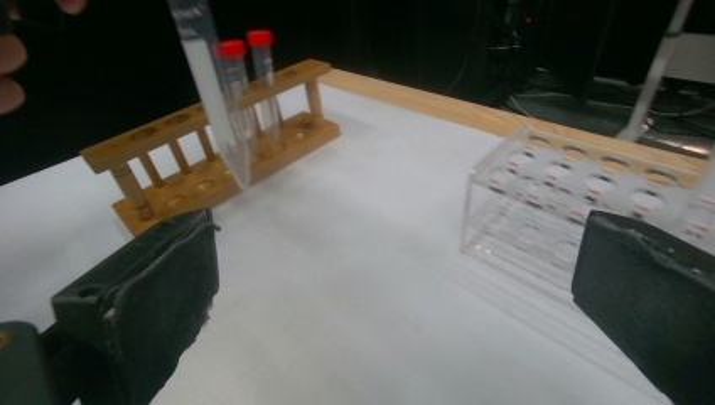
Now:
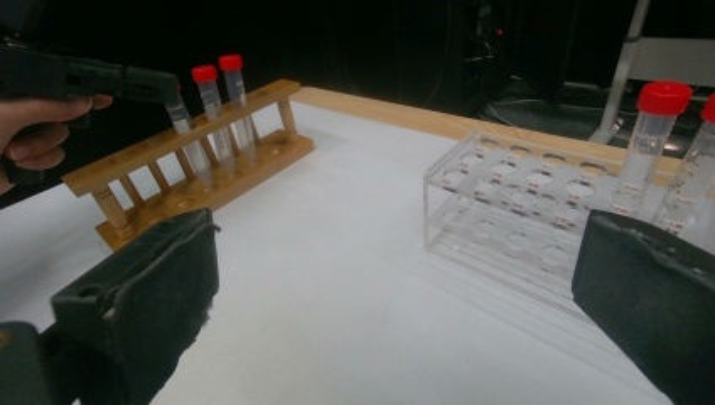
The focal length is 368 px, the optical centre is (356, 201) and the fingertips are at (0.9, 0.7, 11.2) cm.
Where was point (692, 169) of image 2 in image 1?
out of view
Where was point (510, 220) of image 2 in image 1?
[557, 227]
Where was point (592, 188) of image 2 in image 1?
[659, 198]
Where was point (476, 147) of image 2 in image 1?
[525, 145]
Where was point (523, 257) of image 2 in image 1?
[570, 267]
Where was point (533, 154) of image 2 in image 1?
[590, 156]
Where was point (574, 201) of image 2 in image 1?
[640, 211]
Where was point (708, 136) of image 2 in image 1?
out of view
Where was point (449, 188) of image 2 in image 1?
[495, 188]
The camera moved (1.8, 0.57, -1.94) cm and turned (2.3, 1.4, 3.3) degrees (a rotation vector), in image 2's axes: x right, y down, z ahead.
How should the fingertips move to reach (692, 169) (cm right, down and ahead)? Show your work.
In image 1: out of view, so can't triangulate
Estimated depth ≈ 19.5 cm
Right of the camera ≈ 18.0 cm
Down from the camera ≈ -1.7 cm
From the fingertips = (right, down, depth) - fingertips = (18.0, -1.7, 19.5) - (0.9, 0.7, 11.2) = (17.1, -2.4, 8.3) cm
Between the fingers? no
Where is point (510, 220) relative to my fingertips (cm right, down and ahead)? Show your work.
In image 1: (557, 227)
Lens distortion: small
Corrected for the turn = (557, 227) rotated by (-2.3, -1.4, -3.3) degrees = (548, 230)
Shift in x = 548 - 510 = 38 px
Pixels from centre = 548 - 356 = 192 px
Depth = (focal length · move right - pixels from centre · move ahead) / shift = (368 · 1.8 - 192 · (-1.94)) / 38 = (662.4 - (-372.48)) / 38 = 1034.88 / 38 = 27.2 cm
Right of the camera = (x - centre x) · depth / focal length = (510 - 356) · 27.2 / 368 = 11.4 cm
Down from the camera = (y - centre y) · depth / focal length = (220 - 201) · 27.2 / 368 = 1.4 cm
From the fingertips = (right, down, depth) - fingertips = (11.4, 1.4, 27.2) - (0.9, 0.7, 11.2) = (10.5, 0.7, 16.0) cm
Between the fingers? no
